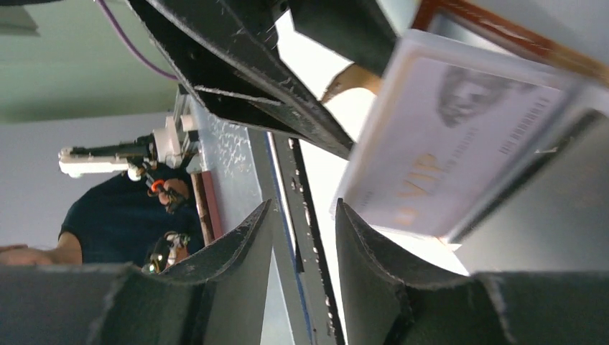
The point at (44, 211) further away than the point at (388, 26)? Reply YES or NO.

YES

Check the photo: how much farther is the point at (19, 138) than the point at (519, 237)? Roughly is fine.

1538 mm

Quick one: depth of the point at (36, 47)? Roughly is fine.

1227 mm

Measure the point at (19, 138) to the point at (577, 216), straight line. Roughly is fine.

2294 mm

How far back from the lens is the point at (482, 68)? Roughly is fine.

106 mm

Please give distance of the point at (36, 47) from the point at (482, 68). Roughly is fine.

1668 mm

